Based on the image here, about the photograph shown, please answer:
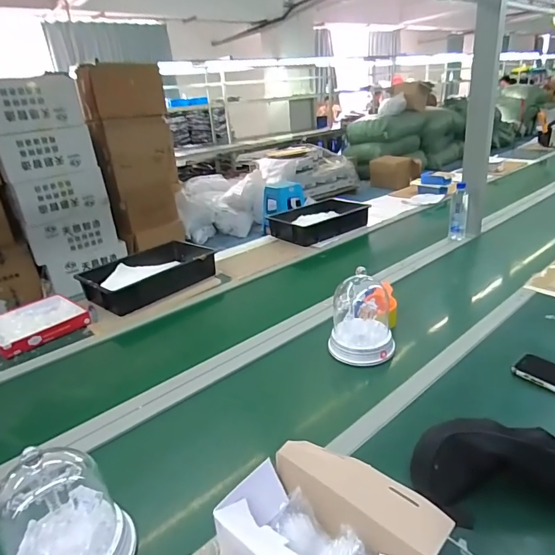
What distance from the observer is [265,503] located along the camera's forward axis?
1.786ft

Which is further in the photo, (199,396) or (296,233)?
(296,233)

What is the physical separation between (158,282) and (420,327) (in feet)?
3.171

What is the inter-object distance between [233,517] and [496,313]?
2.857 ft

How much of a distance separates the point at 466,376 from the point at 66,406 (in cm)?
97.6

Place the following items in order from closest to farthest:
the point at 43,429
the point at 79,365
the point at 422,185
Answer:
1. the point at 43,429
2. the point at 79,365
3. the point at 422,185

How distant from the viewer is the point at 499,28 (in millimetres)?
1294

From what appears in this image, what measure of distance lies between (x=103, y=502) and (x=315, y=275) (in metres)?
1.152

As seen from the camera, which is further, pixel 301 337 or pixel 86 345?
pixel 86 345

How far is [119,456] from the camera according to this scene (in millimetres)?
778

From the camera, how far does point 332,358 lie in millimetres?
969

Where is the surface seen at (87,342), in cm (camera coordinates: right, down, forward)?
(-54.0, 18.5, 115.2)

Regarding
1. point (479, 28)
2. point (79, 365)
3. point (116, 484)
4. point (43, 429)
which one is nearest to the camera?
point (116, 484)

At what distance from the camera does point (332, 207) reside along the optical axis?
201.0cm

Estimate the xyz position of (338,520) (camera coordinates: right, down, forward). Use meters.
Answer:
(0.078, 0.309, 0.515)

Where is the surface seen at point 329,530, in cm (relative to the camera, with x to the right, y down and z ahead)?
(6.8, 32.7, 52.4)

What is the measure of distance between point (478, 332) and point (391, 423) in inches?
16.55

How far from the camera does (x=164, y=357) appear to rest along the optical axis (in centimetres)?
135.5

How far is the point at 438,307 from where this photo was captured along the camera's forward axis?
156.9 cm

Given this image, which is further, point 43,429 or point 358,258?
point 358,258

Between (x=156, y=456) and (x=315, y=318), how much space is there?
1.624ft

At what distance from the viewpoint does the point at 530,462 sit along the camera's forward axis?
574 millimetres

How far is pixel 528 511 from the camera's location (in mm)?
557
